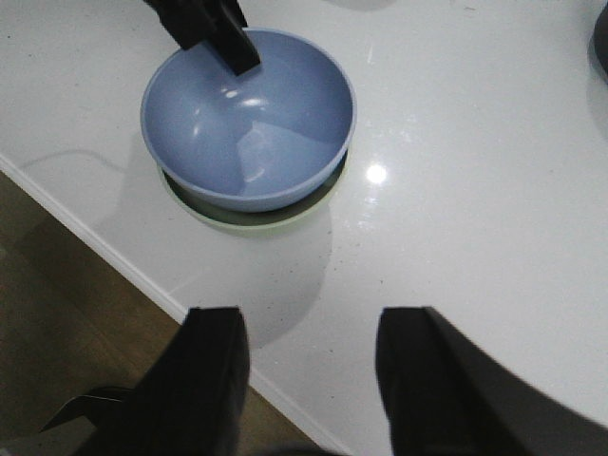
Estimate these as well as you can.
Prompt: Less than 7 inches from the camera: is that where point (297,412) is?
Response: nope

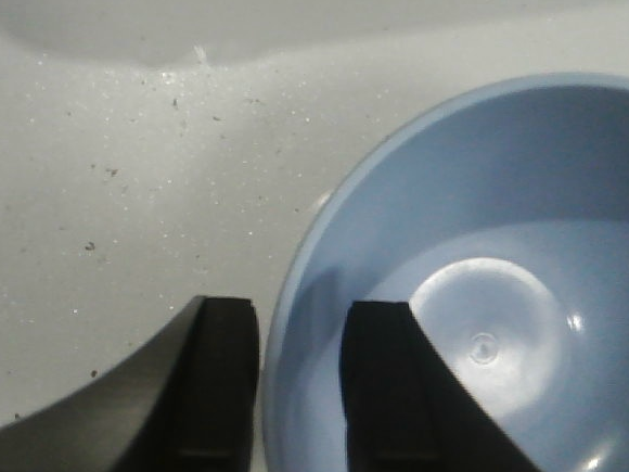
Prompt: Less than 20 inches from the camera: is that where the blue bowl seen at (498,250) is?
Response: yep

